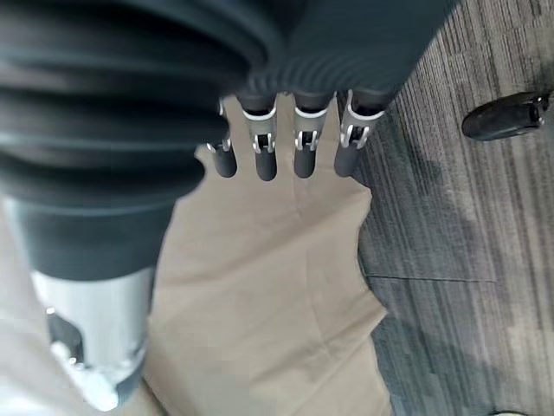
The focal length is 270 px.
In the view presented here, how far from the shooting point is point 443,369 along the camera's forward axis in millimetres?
739

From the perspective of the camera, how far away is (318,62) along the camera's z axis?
6.9cm

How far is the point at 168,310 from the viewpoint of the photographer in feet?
1.118

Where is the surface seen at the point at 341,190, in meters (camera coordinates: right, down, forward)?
(0.142, -0.057, 0.499)

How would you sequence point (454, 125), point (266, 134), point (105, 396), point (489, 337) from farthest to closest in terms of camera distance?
point (489, 337), point (454, 125), point (266, 134), point (105, 396)

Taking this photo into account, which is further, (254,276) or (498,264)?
(498,264)

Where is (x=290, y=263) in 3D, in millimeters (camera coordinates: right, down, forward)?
(43, 68, 435)

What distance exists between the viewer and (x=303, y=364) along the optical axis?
17.24 inches

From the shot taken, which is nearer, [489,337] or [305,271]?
[305,271]

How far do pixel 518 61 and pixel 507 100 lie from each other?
64 millimetres

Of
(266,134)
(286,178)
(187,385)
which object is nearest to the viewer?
(266,134)

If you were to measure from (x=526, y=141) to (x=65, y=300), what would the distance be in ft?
2.182

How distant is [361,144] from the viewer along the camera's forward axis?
14.1 cm

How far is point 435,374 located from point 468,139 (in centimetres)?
63.8

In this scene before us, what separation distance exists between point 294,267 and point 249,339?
0.127m

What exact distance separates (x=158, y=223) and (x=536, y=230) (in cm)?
68.7

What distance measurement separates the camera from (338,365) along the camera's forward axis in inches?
18.34

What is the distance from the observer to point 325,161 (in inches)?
19.09

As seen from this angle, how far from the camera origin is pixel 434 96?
1.758ft

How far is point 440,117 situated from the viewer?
54.2 centimetres

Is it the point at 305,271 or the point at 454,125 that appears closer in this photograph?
the point at 305,271

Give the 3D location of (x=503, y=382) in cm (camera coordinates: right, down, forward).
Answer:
(57.0, 38.4, 64.2)
